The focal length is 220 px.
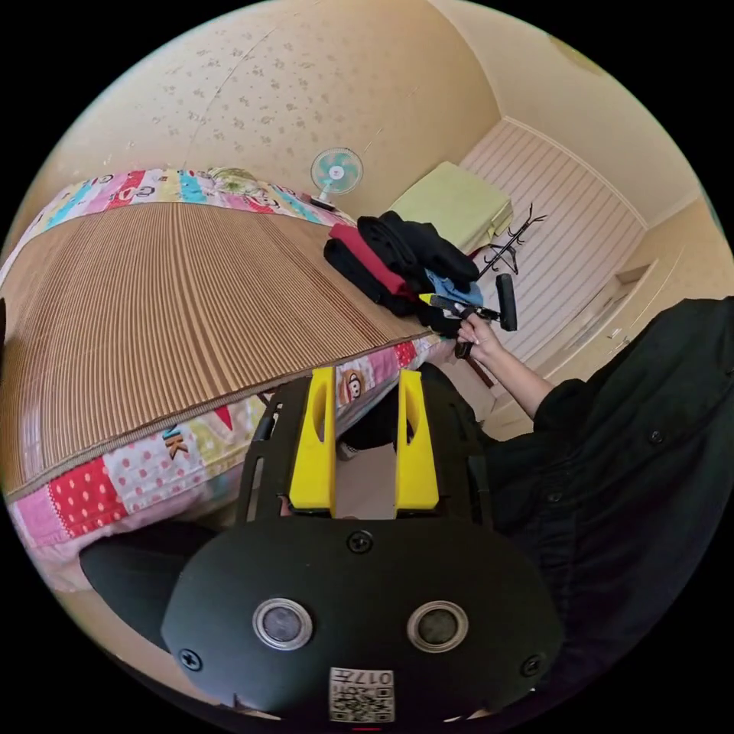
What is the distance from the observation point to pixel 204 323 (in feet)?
0.931

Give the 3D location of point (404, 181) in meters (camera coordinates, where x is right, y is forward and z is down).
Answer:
(0.365, 1.779, -2.096)

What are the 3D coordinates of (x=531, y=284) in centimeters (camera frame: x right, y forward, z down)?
(192.0, 203.5, -107.9)

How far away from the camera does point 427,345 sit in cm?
69.3

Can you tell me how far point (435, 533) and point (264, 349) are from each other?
0.345 metres

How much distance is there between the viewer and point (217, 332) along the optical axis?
290 mm

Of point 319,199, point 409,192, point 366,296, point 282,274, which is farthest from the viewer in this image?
point 409,192

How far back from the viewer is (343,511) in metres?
0.850

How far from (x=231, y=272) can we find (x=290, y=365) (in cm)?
28.2

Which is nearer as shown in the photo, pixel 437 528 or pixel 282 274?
pixel 437 528

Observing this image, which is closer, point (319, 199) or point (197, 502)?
point (197, 502)

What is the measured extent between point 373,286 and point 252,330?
0.431 meters

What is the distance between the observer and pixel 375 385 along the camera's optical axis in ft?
1.536

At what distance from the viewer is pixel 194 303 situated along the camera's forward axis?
0.293 metres

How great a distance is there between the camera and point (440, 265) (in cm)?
57.9

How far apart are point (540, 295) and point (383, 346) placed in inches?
104.25

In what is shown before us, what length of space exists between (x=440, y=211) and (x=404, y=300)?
197.9 cm

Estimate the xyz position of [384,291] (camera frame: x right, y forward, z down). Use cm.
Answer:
(4.3, 64.9, -26.1)

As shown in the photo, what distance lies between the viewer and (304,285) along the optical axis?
0.512 meters

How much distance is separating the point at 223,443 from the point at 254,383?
94mm

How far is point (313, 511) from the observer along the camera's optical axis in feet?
0.196

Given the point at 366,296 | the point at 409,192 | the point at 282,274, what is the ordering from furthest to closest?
the point at 409,192, the point at 366,296, the point at 282,274

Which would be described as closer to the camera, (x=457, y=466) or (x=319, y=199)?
(x=457, y=466)
